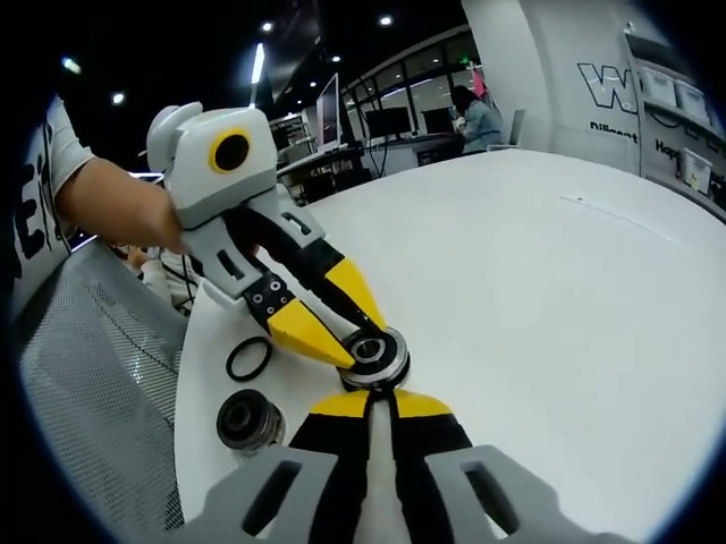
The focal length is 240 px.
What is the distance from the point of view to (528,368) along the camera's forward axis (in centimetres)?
10.9

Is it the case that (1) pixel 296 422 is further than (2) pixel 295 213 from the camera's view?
No

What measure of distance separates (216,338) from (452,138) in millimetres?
2267

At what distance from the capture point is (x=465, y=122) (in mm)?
1686

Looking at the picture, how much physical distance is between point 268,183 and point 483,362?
0.598ft

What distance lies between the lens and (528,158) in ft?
1.981

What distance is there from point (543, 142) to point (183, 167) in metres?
2.323

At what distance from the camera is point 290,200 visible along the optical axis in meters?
0.161

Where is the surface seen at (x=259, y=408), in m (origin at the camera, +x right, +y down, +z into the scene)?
(-0.064, 0.073, 0.110)

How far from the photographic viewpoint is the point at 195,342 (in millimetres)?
204

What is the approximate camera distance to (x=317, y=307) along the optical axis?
20.8cm

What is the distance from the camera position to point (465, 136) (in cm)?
174.8

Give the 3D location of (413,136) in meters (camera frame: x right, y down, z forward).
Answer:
(0.454, -1.623, 2.367)

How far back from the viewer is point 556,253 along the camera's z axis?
0.186 metres

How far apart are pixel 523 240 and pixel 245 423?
28.3cm

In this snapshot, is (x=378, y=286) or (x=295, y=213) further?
(x=378, y=286)

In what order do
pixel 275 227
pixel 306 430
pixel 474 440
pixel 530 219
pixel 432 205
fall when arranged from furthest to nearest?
pixel 432 205, pixel 530 219, pixel 275 227, pixel 474 440, pixel 306 430

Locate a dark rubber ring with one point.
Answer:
(267,366)
